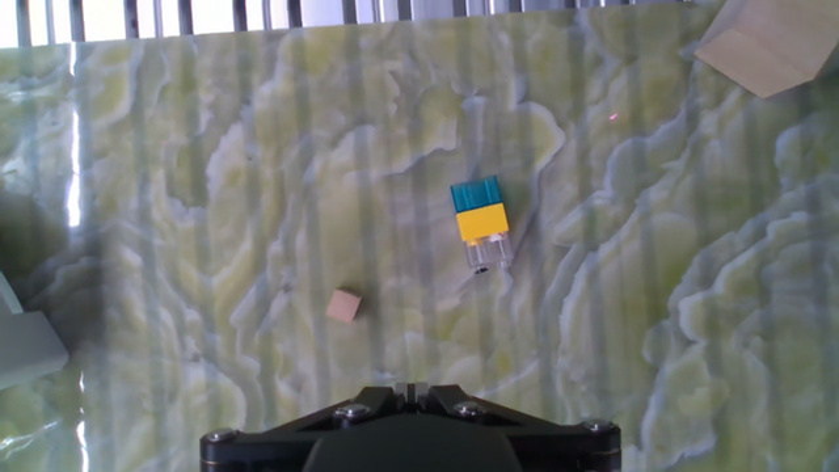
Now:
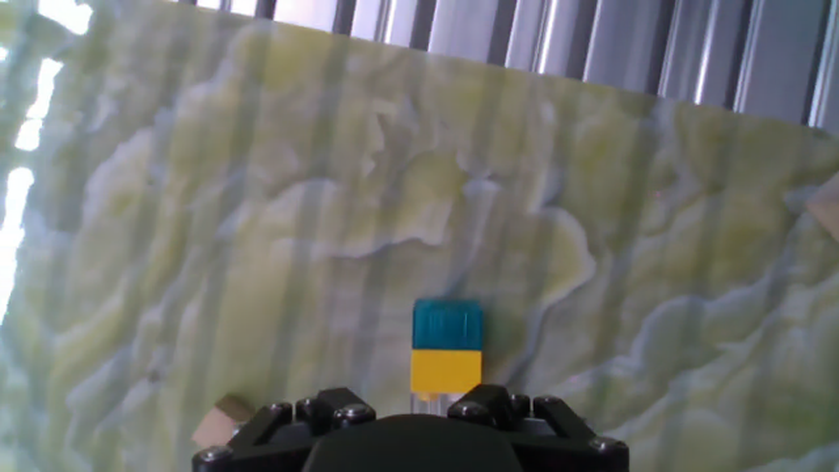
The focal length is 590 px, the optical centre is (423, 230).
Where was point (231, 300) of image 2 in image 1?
[324, 223]
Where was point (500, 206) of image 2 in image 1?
[489, 111]
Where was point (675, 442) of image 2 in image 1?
[651, 238]
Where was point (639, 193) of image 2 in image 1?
[580, 77]
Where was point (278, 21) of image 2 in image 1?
[306, 27]
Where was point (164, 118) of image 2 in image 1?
[247, 112]
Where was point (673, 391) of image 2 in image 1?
[639, 204]
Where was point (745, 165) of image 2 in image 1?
[647, 39]
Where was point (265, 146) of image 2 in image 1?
[320, 113]
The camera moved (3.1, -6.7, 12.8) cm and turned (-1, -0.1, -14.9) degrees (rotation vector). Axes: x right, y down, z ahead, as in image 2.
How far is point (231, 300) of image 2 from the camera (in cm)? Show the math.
In image 1: (324, 223)
Lens distortion: small
With the camera's turn undone = (324, 223) rotated by (1, 0.1, 14.9) degrees = (331, 188)
Parallax in y = 188 - 300 = -112 px
Pixels from centre = 188 - 230 = -42 px
Depth = (focal length · move down - pixels from centre · move ahead) / parallax = (590 · (-6.7) - (-42) · 12.8) / (-112) = (-3953 - (-537.6)) / (-112) = -3415.4 / (-112) = 30.5 cm
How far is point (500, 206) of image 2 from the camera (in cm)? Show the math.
In image 1: (489, 111)
Lens distortion: small
With the camera's turn undone = (489, 111) rotated by (1, 0.1, 14.9) degrees = (520, 122)
Parallax in y = 122 - 206 = -84 px
Pixels from centre = 122 - 230 = -108 px
Depth = (focal length · move down - pixels from centre · move ahead) / parallax = (590 · (-6.7) - (-108) · 12.8) / (-84) = (-3953 - (-1382.4)) / (-84) = -2570.6 / (-84) = 30.6 cm
